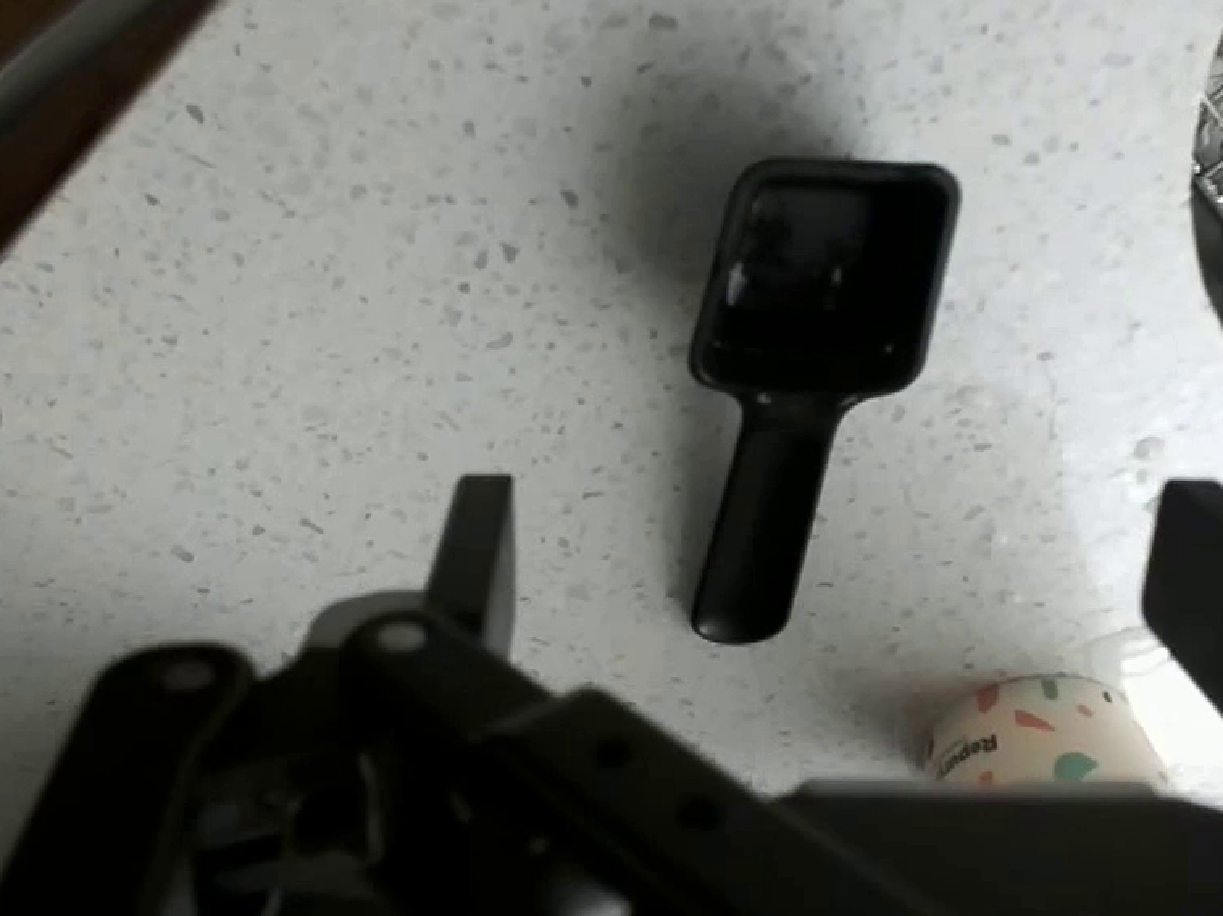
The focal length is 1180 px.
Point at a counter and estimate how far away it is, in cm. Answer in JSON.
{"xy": [339, 331], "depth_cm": 24.5}
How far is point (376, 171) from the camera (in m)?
0.223
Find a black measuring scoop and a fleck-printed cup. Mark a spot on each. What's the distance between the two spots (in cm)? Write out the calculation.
Black measuring scoop: at (791, 400), depth ~ 23.3 cm
Fleck-printed cup: at (1041, 734), depth ~ 30.1 cm
Gap in the image plane ~ 11.4 cm
Depth gap = 30.1 - 23.3 = 6.8 cm
Straight-line distance = sqrt(gap in the image plane**2 + depth gap**2) = sqrt(11.4**2 + 6.8**2) = 13.3 cm
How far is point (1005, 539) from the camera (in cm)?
28.5
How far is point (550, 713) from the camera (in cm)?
9.5
